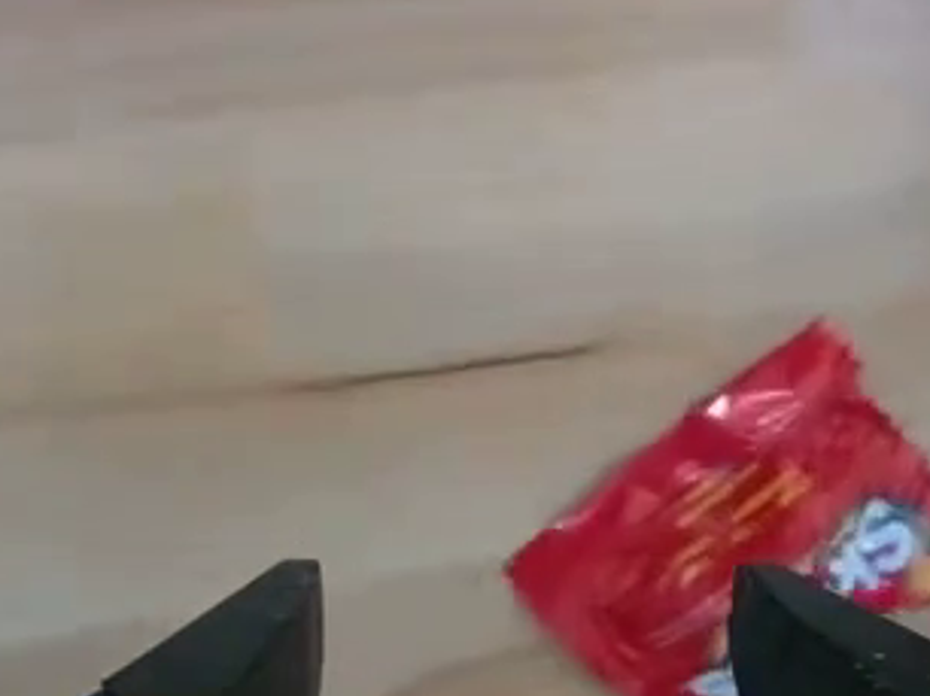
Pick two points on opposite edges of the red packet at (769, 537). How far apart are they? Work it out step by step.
Physical size ≈ 8.1 cm
Edges: (594, 678), (903, 431)
Size in pixels = √((903 − 594)² + (678 − 431)²) = 396 px
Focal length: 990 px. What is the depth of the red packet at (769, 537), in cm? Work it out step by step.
Distance = focal length × physical size ÷ size in pixels = 990 × 8.1 ÷ 396 = 20.2 cm
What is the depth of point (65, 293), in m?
0.174
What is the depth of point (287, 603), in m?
0.092
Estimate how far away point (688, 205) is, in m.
0.190
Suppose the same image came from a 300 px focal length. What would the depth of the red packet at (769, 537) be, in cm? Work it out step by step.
Distance = focal length × physical size ÷ size in pixels = 300 × 8.1 ÷ 396 = 6.1 cm
